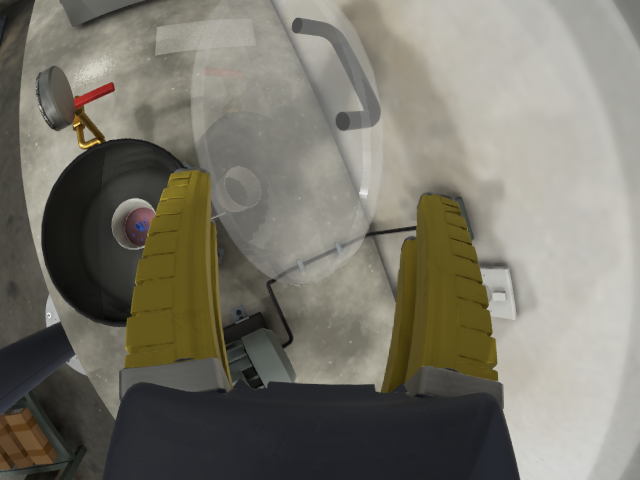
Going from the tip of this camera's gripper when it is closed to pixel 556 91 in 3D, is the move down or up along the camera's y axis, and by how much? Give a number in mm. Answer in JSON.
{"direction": "up", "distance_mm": 140}

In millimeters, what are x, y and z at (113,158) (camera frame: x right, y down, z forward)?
(-336, -133, 359)

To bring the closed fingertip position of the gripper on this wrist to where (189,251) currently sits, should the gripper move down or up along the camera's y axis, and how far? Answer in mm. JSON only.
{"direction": "down", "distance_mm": 17}

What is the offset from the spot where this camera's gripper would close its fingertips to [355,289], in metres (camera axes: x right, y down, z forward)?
(0.081, 0.121, 0.459)

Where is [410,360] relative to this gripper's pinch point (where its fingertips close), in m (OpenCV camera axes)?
(0.030, 0.049, -0.071)

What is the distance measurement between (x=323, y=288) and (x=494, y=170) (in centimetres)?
39.7

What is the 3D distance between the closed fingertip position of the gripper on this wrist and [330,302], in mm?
461

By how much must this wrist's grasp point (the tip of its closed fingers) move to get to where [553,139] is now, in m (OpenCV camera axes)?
(0.254, -0.095, 0.069)

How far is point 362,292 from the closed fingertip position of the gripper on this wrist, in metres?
0.49

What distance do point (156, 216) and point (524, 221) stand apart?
37.5 cm

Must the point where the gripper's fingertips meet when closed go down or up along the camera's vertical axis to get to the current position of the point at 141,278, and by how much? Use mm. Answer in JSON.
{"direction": "down", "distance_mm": 24}

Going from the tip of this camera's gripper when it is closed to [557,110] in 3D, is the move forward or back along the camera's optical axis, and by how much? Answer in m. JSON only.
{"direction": "forward", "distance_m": 0.050}

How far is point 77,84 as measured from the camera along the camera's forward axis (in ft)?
1.29

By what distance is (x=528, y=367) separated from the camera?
336mm

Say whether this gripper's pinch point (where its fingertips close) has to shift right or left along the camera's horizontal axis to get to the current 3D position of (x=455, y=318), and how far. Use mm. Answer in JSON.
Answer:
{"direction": "right", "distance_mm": 43}

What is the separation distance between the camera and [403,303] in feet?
0.39

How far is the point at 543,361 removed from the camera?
1.004 ft

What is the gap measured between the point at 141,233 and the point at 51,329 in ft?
2.52

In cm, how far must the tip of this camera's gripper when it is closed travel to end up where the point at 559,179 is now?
28.4

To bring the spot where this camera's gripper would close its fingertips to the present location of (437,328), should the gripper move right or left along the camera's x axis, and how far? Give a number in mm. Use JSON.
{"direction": "right", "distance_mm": 37}
